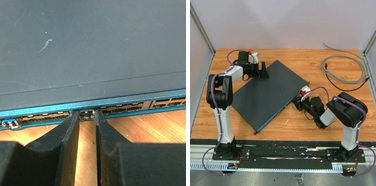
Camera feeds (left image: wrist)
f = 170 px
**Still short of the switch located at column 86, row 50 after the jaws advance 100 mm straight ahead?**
no

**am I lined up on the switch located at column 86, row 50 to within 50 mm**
yes

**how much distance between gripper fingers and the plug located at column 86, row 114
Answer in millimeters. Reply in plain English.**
Looks like 6 mm.

